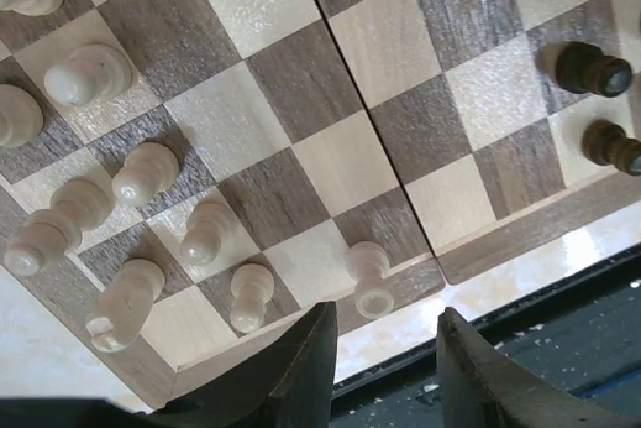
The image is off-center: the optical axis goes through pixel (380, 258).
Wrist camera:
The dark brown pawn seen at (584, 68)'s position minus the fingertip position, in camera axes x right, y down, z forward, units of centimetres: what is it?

(6.4, -7.9, 0.3)

